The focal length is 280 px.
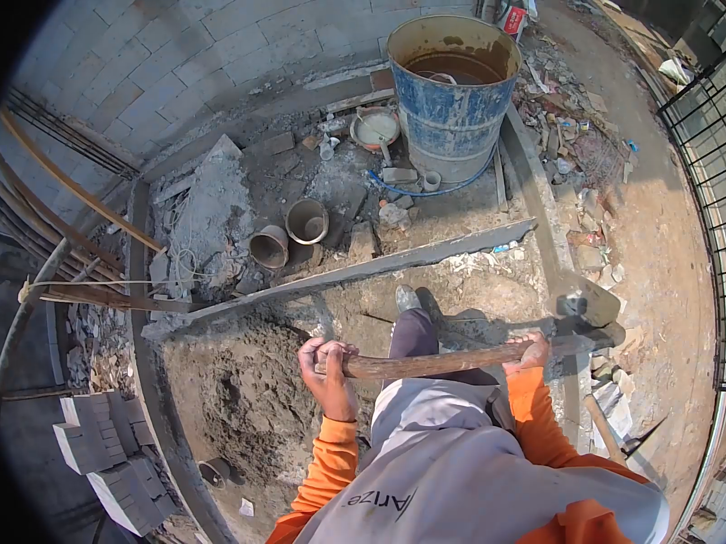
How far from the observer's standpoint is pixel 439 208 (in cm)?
167.7

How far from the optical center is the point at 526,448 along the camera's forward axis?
33.5cm

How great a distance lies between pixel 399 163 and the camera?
1.798 m

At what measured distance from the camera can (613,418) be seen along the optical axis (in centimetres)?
88.7

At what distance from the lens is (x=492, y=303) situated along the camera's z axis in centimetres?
135.0

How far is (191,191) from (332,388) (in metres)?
2.272

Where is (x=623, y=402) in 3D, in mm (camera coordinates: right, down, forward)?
(1410, 752, 900)

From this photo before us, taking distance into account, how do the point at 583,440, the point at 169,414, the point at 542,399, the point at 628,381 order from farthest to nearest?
the point at 169,414 → the point at 628,381 → the point at 583,440 → the point at 542,399

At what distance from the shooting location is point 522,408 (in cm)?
38.0

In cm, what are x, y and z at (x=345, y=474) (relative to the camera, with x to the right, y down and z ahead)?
(-3.7, 31.6, 35.4)

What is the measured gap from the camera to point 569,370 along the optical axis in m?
1.155

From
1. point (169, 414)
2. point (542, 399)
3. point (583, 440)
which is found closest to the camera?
point (542, 399)

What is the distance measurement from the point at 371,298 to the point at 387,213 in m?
0.516

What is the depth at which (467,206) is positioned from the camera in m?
1.632

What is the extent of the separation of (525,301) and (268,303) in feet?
4.908

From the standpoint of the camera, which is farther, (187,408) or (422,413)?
(187,408)

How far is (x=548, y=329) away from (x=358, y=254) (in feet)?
3.877

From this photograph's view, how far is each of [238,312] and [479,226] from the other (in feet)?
5.489

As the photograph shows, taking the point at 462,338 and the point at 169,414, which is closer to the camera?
the point at 462,338

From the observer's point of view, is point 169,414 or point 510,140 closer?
point 510,140

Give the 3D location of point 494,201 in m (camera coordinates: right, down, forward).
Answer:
(0.855, -0.468, 1.643)

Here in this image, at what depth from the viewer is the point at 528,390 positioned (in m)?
0.385

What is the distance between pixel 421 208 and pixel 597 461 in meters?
1.599
